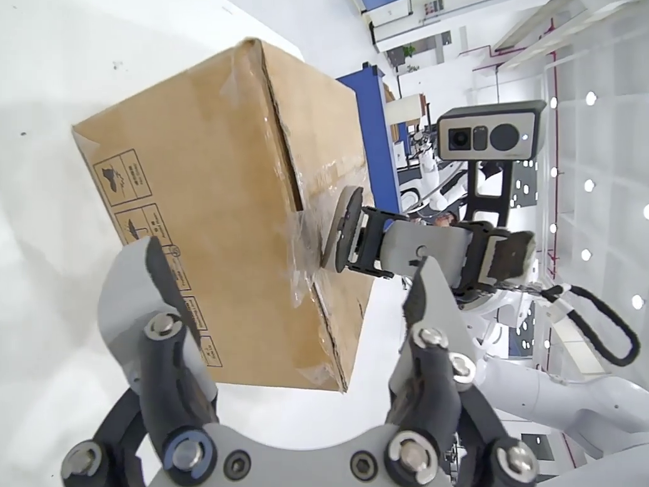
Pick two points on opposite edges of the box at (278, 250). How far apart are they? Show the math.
Physical span ≈ 23.7 cm
Opposite edges: (190, 69), (346, 389)
Apparent span = √((346 − 190)² + (389 − 69)²) = 356 px
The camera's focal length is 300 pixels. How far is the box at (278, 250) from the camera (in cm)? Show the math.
Distance from the camera = focal length × physical span ÷ apparent span = 300 × 23.7 ÷ 356 = 20.0 cm
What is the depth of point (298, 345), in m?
0.222
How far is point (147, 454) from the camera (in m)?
0.240
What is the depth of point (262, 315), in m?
0.223
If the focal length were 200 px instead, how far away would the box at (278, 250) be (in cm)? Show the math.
Distance from the camera = focal length × physical span ÷ apparent span = 200 × 23.7 ÷ 356 = 13.3 cm
